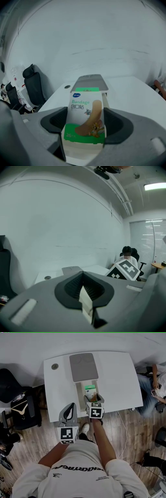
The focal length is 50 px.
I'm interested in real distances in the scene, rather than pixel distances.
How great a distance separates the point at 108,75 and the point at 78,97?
0.523m

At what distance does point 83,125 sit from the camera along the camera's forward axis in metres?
0.068

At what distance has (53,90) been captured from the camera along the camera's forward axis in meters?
0.736

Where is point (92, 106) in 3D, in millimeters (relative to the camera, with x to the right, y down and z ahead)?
(16, 42, 82)

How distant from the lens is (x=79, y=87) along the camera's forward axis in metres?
0.289

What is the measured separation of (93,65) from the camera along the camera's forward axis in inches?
19.32

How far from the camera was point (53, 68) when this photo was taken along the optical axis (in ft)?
1.873

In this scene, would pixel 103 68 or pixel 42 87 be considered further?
pixel 42 87

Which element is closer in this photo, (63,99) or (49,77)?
(63,99)

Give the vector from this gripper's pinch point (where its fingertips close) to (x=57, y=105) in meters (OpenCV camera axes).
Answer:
(-0.176, 0.100, 0.200)

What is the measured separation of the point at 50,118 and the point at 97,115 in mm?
72

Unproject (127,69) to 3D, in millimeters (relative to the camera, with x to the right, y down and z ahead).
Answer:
(520, -164, 437)

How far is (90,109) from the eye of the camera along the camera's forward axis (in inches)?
3.14

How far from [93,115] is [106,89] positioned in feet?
0.560

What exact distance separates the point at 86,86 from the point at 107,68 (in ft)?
1.176

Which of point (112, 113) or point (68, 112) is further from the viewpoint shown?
point (68, 112)

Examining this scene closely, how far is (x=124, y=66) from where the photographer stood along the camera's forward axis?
1.412ft

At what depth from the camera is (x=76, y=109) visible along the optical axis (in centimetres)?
8.3

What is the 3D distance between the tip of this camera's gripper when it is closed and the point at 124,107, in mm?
249

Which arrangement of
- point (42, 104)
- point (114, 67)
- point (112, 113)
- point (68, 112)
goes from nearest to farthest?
point (112, 113) < point (68, 112) < point (114, 67) < point (42, 104)

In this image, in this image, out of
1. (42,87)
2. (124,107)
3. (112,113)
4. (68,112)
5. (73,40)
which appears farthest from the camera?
(42,87)

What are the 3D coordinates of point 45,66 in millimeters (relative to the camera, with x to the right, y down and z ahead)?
(-525, -232, 565)

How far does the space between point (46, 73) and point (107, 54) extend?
0.809 m

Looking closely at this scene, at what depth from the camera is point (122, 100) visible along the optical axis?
0.753 ft

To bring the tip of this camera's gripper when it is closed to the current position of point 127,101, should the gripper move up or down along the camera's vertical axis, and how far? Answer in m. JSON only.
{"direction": "down", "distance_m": 0.057}

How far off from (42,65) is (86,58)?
0.608 meters

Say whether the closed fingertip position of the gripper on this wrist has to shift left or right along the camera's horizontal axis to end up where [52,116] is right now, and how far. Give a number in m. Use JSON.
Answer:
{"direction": "left", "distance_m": 0.038}
